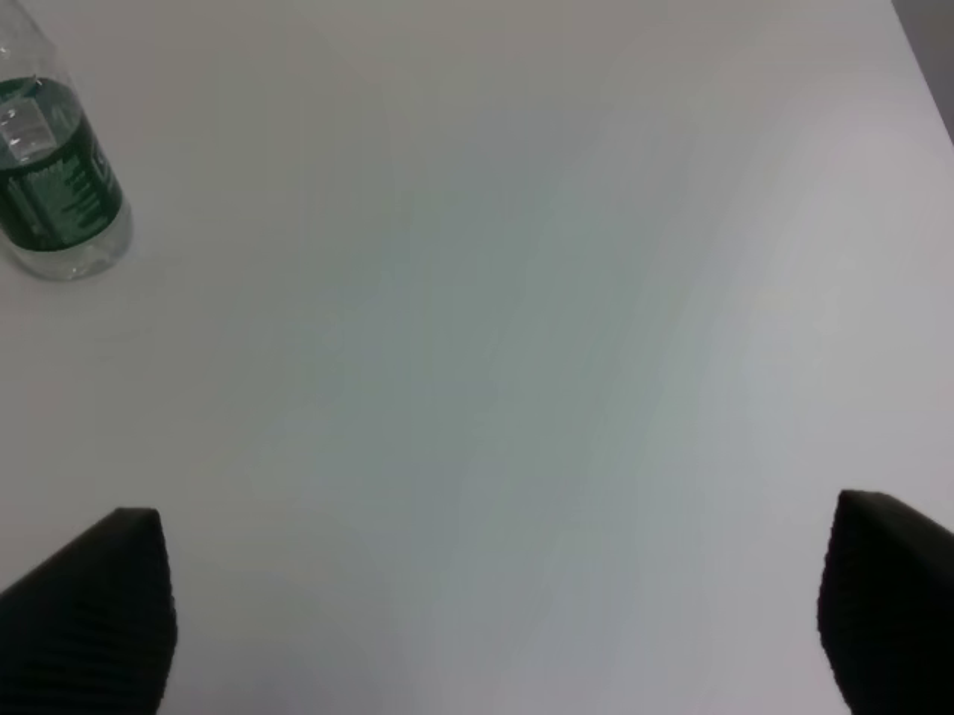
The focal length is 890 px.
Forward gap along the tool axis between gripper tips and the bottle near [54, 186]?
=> 9.9 inches
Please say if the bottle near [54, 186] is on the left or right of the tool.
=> left
